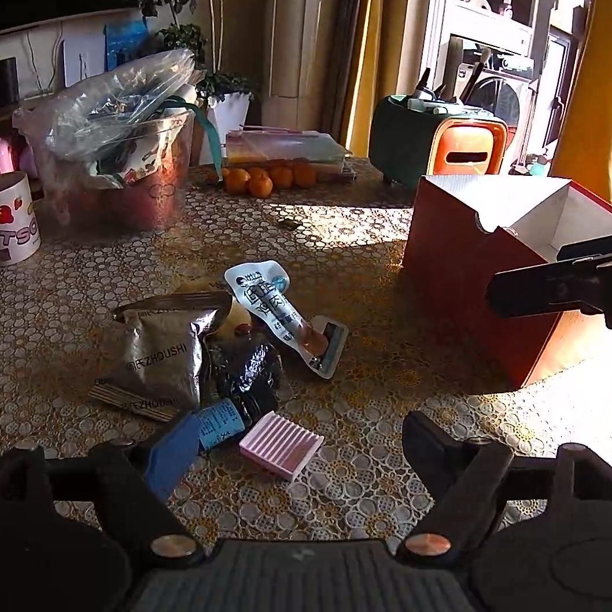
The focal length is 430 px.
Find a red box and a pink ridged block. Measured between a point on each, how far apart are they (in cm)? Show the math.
Red box: at (468, 277), depth ≈ 37.7 cm
Pink ridged block: at (281, 445), depth ≈ 27.8 cm
Difference across the image ≈ 20.6 cm
Depth difference = 37.7 − 27.8 = 9.9 cm
Total distance = √(difference across the image² + depth difference²) = √(20.6² + 9.9²) = 22.9 cm
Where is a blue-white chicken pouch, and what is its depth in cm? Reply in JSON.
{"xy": [277, 314], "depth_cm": 34.5}
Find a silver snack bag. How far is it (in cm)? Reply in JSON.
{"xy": [159, 358], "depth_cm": 29.3}
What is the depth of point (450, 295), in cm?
40.7
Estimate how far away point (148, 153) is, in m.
0.453
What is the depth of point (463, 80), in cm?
165.6
